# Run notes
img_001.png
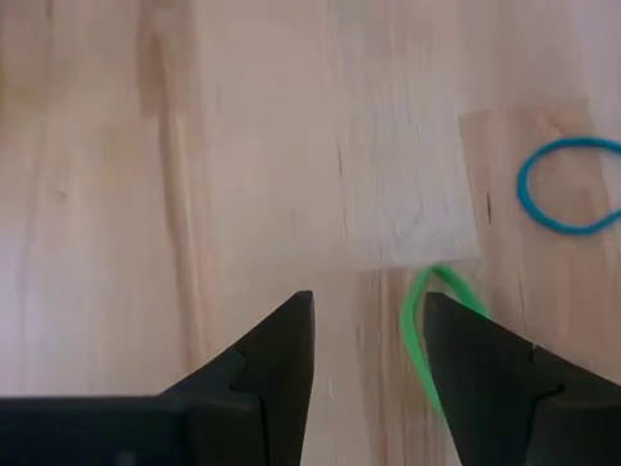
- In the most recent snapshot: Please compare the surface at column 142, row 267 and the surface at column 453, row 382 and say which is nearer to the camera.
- the surface at column 453, row 382
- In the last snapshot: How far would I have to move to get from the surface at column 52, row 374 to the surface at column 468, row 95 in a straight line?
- 6.7 inches
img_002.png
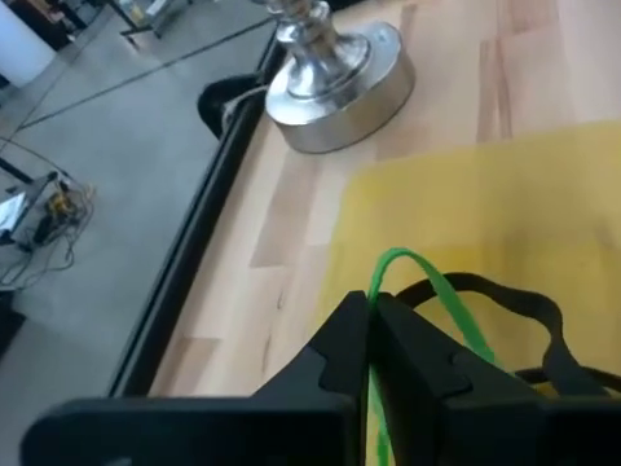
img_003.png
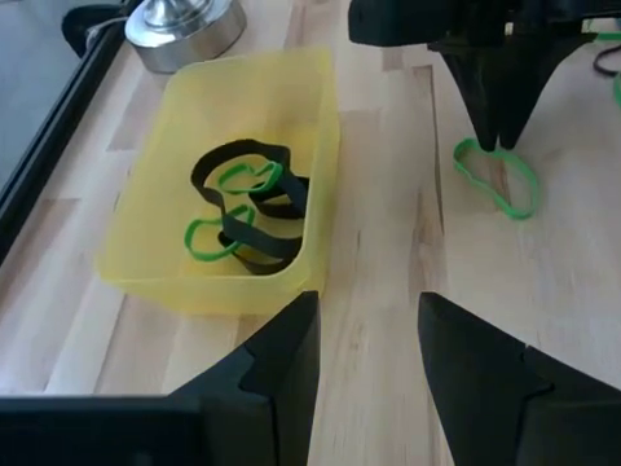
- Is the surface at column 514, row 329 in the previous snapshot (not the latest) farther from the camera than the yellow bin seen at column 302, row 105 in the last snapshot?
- nope
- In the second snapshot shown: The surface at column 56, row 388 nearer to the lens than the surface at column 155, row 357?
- nope
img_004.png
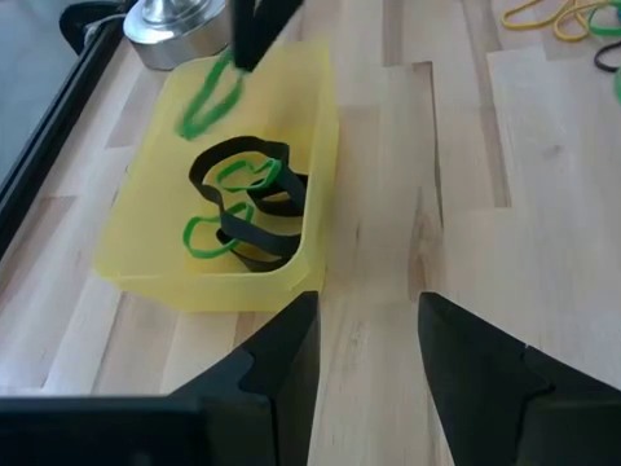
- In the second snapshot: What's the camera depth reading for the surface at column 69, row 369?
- 71.0 inches
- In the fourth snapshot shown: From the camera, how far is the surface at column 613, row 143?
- 10.4 inches
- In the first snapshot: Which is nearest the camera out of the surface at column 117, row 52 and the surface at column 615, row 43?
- the surface at column 615, row 43
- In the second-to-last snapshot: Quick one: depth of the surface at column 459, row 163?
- 11.4 inches
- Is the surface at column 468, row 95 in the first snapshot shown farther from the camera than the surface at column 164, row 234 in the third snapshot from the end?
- nope
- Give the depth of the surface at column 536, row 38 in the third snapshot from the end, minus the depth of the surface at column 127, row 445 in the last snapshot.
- 10.2 inches
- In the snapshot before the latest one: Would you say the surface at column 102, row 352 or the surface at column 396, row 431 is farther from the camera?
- the surface at column 102, row 352
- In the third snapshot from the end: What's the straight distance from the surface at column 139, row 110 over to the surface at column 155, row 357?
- 126.8 inches
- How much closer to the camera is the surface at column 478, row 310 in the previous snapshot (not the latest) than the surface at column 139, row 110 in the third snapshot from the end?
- 114.5 inches
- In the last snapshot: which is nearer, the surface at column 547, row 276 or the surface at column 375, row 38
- the surface at column 547, row 276
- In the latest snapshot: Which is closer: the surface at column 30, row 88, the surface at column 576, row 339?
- the surface at column 576, row 339
